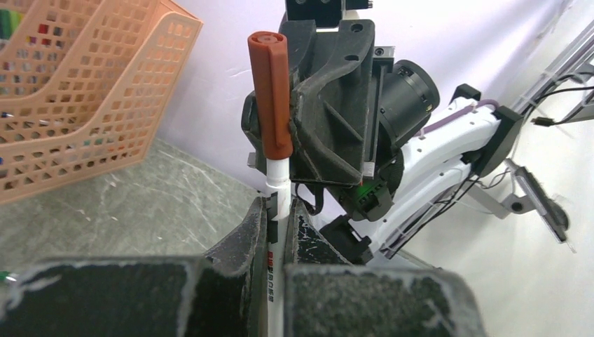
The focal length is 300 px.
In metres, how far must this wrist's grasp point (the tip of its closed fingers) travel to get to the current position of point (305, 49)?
0.089

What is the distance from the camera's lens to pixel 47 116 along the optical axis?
42.7 centimetres

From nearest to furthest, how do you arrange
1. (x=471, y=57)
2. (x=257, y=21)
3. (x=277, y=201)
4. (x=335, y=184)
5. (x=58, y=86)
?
(x=277, y=201) → (x=335, y=184) → (x=58, y=86) → (x=257, y=21) → (x=471, y=57)

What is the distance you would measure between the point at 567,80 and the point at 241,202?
27.77 inches

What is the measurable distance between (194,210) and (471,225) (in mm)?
949

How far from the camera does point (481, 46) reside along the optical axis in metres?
0.651

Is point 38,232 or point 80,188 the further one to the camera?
point 80,188

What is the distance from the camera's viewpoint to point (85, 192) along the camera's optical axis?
0.434 meters

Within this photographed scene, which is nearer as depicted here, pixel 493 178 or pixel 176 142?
pixel 176 142

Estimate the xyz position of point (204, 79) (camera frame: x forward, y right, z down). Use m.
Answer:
(0.655, -0.200, -0.197)

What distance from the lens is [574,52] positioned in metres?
0.600

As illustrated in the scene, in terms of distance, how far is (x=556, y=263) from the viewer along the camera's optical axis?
1.142 m

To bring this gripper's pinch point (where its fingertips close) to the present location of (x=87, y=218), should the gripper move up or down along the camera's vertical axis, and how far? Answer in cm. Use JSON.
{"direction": "down", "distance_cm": 4.7}

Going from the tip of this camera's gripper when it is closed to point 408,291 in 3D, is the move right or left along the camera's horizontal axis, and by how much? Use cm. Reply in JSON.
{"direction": "right", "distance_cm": 1.8}

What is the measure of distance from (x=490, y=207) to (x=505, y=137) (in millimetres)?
453

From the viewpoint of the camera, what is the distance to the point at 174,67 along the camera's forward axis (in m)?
0.471

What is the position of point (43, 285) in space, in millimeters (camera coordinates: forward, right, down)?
(33, -28, 13)

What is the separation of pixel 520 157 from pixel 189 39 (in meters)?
1.005

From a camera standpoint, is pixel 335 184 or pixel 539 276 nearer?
pixel 335 184

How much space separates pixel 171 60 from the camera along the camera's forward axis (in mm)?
453

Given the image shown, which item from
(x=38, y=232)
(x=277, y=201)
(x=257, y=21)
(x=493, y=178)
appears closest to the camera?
(x=277, y=201)

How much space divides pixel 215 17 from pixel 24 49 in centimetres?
31.5

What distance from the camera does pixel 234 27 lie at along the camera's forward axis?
1.999 ft

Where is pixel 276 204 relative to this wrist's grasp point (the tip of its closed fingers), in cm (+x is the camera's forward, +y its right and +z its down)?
(-3.0, -0.2, -0.4)

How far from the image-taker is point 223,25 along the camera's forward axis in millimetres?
608

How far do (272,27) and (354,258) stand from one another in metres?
0.467

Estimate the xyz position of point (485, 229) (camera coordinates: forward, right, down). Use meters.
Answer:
(1.056, 0.668, 0.209)
